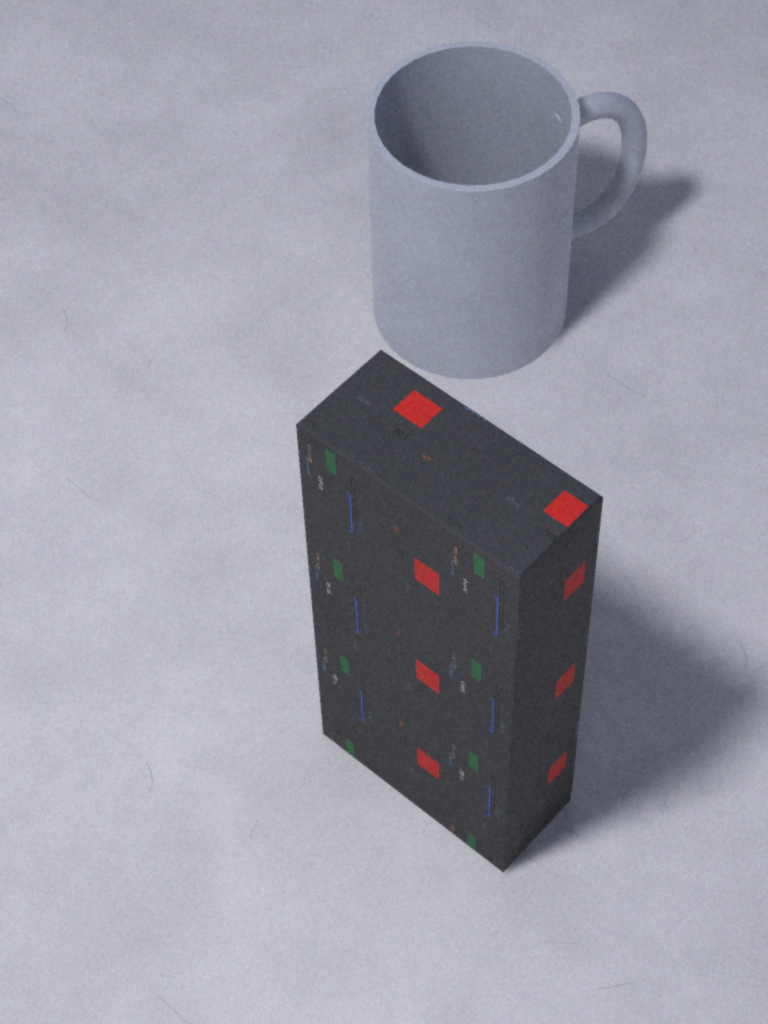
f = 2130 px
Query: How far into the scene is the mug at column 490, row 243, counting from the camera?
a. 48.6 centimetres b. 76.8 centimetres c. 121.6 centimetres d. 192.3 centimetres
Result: b
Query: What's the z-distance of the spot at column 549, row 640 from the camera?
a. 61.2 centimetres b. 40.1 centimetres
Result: a
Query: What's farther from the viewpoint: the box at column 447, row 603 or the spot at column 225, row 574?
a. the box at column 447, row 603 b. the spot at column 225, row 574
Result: b
